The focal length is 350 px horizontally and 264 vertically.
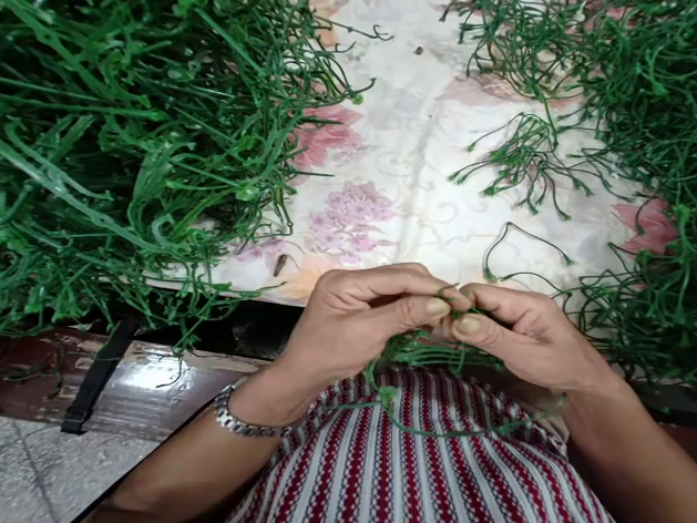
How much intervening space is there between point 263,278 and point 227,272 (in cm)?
2.9

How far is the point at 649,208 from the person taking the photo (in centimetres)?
27.2

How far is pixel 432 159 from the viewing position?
1.006ft

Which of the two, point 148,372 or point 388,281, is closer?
point 388,281

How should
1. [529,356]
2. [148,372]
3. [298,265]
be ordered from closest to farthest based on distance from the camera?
[529,356] < [298,265] < [148,372]

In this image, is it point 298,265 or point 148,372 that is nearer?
point 298,265

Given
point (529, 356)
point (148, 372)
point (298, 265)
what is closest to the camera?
point (529, 356)

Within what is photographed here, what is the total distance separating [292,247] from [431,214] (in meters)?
0.124

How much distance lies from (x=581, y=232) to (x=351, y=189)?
0.682 feet

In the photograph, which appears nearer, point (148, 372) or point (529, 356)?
point (529, 356)

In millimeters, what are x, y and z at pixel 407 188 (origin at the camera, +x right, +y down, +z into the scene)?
(54, -86, 303)

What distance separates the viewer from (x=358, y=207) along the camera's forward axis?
1.002ft

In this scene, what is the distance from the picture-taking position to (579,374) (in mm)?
181

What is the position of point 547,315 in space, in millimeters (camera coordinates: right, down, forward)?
(113, 40, 185)

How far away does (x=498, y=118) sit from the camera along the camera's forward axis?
315 millimetres

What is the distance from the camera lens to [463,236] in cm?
28.5

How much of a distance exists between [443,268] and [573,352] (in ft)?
0.409

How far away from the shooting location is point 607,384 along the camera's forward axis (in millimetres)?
186

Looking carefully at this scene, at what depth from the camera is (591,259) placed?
26.8 centimetres

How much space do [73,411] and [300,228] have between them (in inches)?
21.39

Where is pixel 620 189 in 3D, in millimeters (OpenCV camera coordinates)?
(247, -88, 282)

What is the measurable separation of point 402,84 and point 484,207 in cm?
19.3

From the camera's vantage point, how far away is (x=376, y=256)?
11.30 inches
